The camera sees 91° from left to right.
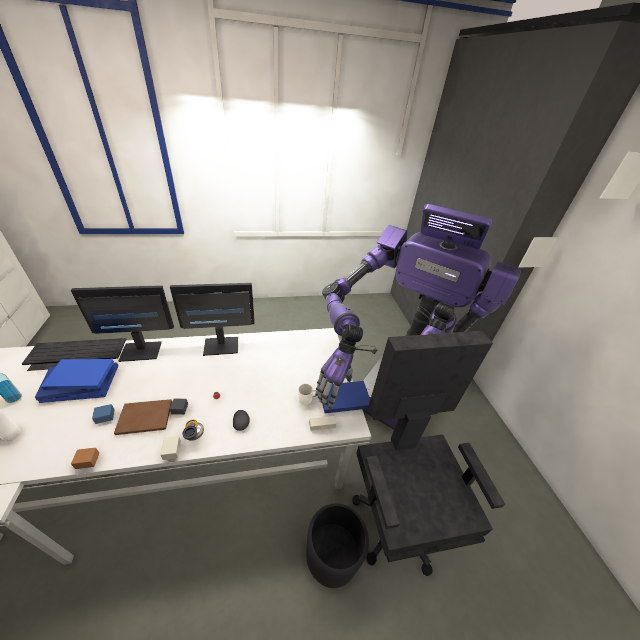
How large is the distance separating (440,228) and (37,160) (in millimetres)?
3277

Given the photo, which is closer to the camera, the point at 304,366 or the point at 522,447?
the point at 304,366

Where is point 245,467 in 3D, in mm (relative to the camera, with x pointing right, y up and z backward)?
(-535, -1060, -2240)

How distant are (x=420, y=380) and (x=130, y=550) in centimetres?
193.2

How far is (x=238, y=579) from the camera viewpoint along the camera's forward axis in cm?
175.2

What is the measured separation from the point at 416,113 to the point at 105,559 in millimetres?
4074

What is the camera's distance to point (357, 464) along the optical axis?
2.320m

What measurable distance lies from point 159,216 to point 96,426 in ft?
7.192

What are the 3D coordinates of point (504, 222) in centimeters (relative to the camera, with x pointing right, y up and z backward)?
(130.6, 69.0, -220.5)

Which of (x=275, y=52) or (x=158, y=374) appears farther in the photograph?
(x=275, y=52)

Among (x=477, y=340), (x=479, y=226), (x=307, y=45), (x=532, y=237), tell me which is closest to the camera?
(x=477, y=340)

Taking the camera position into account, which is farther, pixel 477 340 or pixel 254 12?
pixel 254 12

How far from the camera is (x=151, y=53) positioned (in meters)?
2.336

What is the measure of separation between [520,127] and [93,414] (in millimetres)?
3049

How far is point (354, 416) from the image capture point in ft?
5.776

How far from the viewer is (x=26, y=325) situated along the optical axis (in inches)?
115.16

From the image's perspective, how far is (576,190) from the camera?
1.982m

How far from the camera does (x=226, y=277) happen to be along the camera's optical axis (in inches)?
142.47

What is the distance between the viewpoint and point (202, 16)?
226.3 cm

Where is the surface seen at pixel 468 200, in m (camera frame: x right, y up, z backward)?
(1.222, 0.983, -2.564)

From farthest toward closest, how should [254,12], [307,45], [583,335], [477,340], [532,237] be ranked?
[307,45]
[254,12]
[532,237]
[583,335]
[477,340]

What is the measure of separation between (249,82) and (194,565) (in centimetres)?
343.5

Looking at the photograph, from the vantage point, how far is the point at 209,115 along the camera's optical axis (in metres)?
2.635
